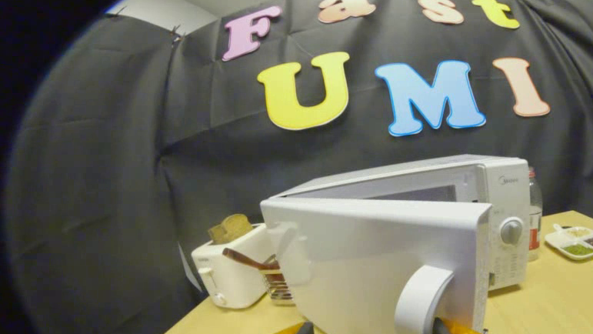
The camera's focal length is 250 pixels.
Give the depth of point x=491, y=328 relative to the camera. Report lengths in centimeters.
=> About 19.3 cm from the camera.
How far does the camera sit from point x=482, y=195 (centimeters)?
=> Roughly 28.1 cm.
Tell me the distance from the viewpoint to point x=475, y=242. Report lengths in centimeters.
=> 9.3 cm.
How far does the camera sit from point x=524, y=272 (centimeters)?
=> Roughly 24.4 cm from the viewpoint.
